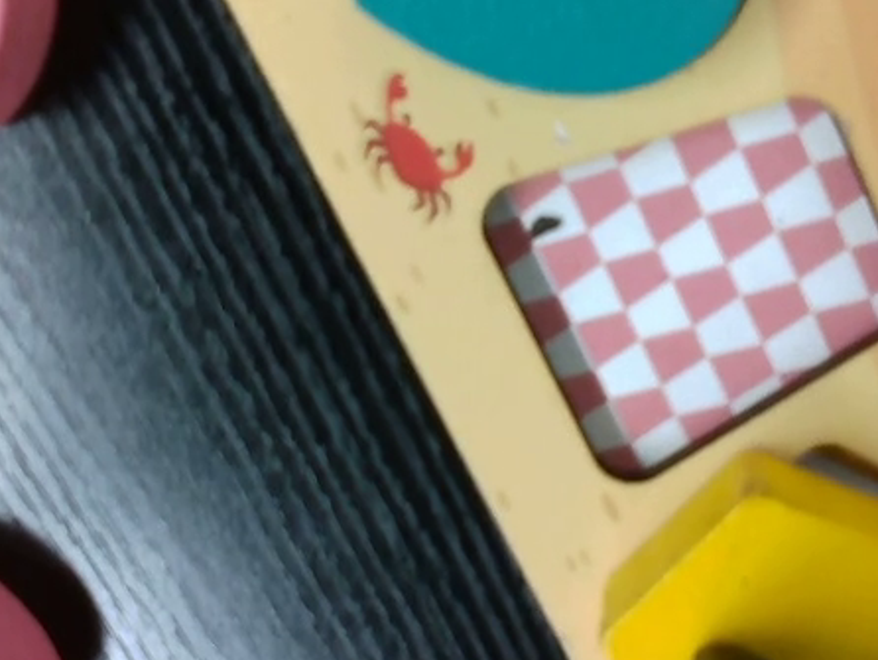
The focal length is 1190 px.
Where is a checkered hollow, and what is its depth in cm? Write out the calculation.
Position in the image: (709, 272)
Edges: (541, 350), (862, 189)
Size in the image = √((862 - 541)² + (350 - 189)²) = 359 px
Actual size ≈ 3.3 cm
Distance = focal length × actual size / size in the image = 1190 × 3.3 / 359 = 10.9 cm
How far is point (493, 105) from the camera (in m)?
0.114
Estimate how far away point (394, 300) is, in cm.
12.5
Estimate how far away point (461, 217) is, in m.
0.119
